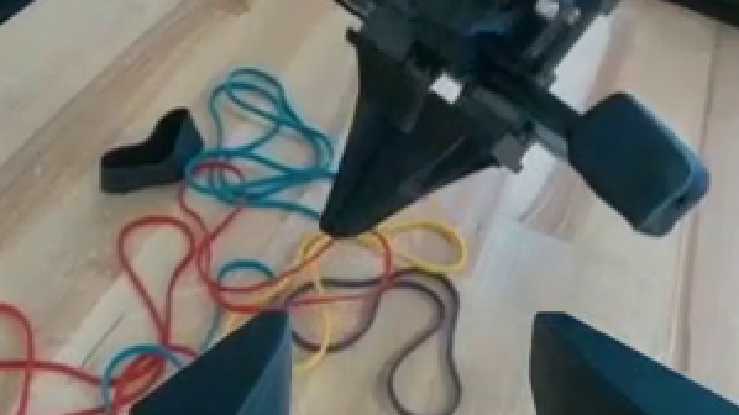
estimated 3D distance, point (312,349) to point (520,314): 97 mm.
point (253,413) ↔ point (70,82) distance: 357 mm.
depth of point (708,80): 524 mm.
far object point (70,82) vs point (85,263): Point (70,82).
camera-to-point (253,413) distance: 77 mm.
